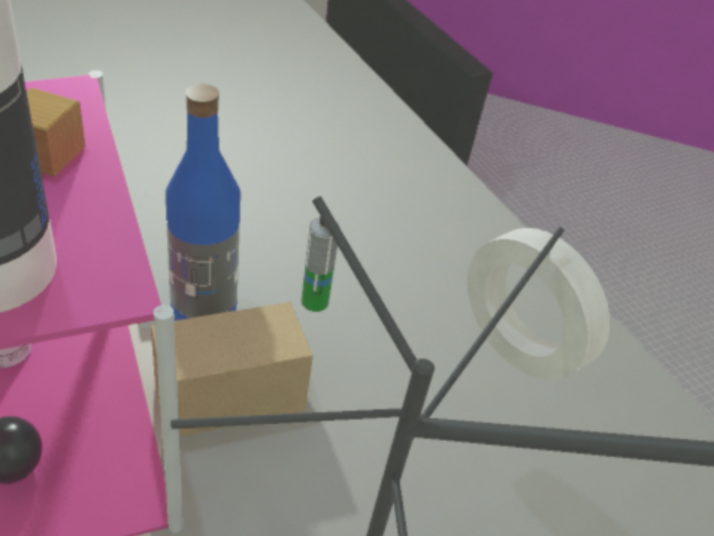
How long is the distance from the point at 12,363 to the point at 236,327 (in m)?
0.25

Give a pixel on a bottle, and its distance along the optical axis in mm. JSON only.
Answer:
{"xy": [202, 217], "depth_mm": 736}

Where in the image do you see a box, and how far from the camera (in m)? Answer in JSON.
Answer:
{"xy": [239, 365], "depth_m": 0.733}

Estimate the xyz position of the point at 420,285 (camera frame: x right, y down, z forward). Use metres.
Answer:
(0.077, 0.022, 0.978)

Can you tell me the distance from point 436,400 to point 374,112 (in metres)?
0.83

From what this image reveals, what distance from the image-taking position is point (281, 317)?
0.79 metres

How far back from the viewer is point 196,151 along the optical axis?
0.71 metres

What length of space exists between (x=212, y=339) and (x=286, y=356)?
0.241ft

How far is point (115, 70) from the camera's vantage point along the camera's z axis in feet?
4.13

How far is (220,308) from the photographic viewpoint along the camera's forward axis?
0.83m

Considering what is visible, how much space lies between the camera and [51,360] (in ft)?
2.65

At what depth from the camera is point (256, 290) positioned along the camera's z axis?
3.066 ft

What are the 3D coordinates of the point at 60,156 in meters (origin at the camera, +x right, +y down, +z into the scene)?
(-0.234, -0.089, 0.592)

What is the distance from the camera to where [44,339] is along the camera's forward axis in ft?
1.59

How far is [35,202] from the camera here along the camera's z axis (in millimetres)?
466
